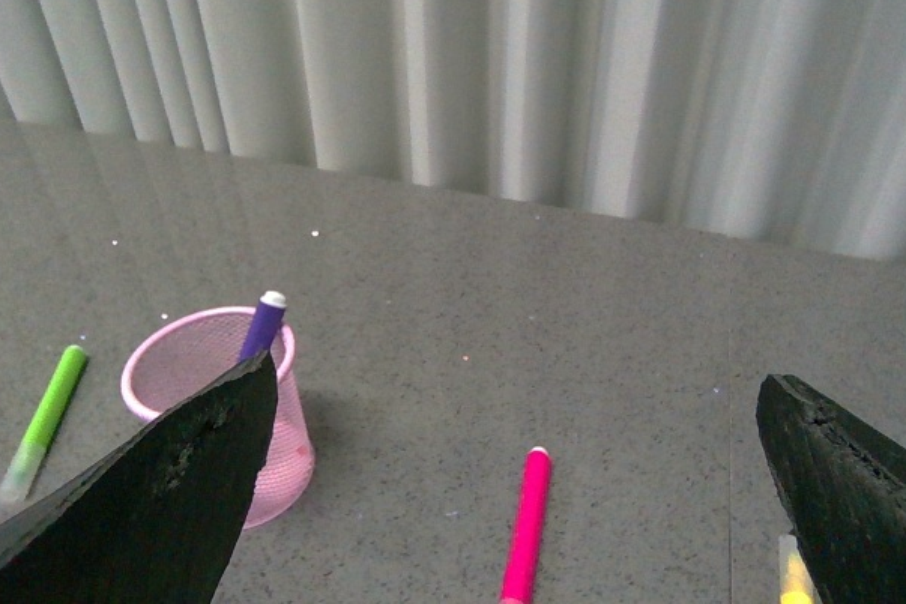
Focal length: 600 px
With a barrier placed midway between the cup at <194, 349> and the green marker at <38, 437>, which side of it in the image, right or left, would the arm reach to grab the cup at <194, 349>?
(A) right (B) left
A

If I want a cropped picture showing the cup at <194, 349> without the green marker at <38, 437>, should I cut from the right or left side?
(A) right (B) left
B

Sorting by position in the frame with the highest in the image listed first, which of the green marker at <38, 437> or the pink pen at <525, 543> comes first?
(A) the green marker (B) the pink pen
A

